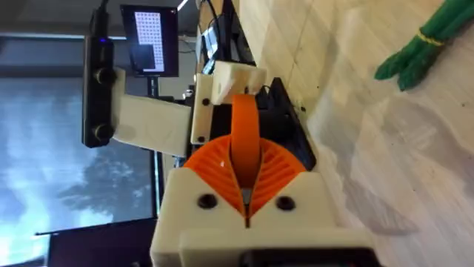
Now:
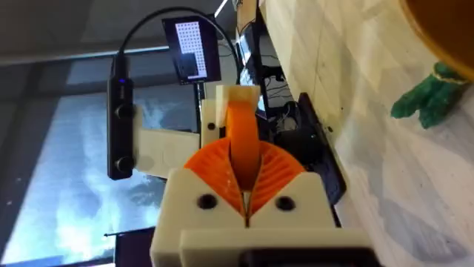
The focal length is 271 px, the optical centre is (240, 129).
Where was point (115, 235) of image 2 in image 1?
[49, 234]
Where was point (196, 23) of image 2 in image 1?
[157, 14]
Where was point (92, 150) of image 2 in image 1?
[23, 142]
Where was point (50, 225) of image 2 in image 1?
out of view
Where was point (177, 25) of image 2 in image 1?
[136, 14]
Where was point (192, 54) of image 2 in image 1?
[150, 46]
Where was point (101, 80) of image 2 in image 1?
[40, 65]
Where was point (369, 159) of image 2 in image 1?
[343, 130]
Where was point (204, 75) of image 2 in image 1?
[161, 69]
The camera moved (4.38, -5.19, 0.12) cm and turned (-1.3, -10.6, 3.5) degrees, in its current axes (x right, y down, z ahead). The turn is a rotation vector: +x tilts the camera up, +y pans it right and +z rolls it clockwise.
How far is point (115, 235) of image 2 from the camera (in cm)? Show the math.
Same point in image 1: (49, 234)
Lens distortion: small
Without the rotation = (49, 234) rotated by (1.3, 10.6, -3.5) degrees = (123, 226)
Disparity in y = 226 - 235 = -9 px, too small to triangulate
Depth: about 178.6 cm
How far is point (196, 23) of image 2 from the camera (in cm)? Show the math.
Same point in image 1: (157, 14)
Lens distortion: small
Without the rotation = (157, 14) rotated by (1.3, 10.6, -3.5) degrees = (202, 15)
Disparity in y = 15 - 23 = -8 px, too small to triangulate
Depth: about 176.9 cm
